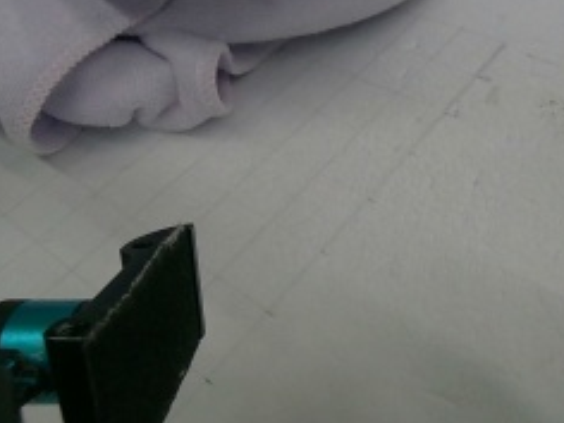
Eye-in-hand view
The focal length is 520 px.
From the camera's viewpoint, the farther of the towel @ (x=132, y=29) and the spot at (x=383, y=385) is the towel @ (x=132, y=29).
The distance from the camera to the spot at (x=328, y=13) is 198 millimeters.
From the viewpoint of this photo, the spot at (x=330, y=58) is 212 millimeters away.
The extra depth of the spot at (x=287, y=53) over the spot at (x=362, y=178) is 49 millimeters.
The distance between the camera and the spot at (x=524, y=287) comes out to 133 millimeters.
